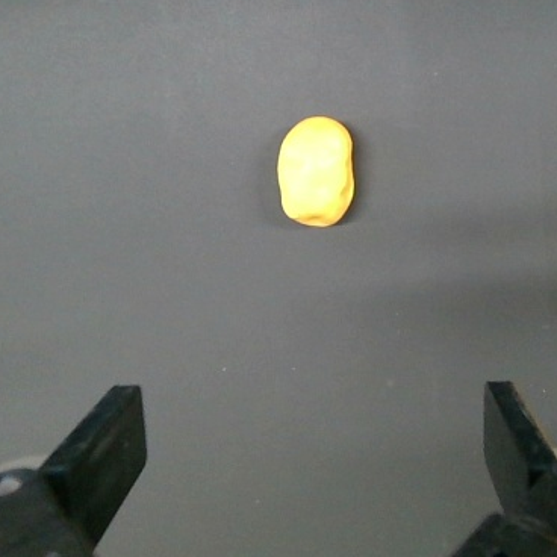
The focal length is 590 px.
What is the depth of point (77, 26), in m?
0.511
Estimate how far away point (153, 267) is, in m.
0.547
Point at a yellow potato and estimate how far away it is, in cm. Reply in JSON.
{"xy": [315, 177], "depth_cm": 48.3}
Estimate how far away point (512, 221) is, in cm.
53.4
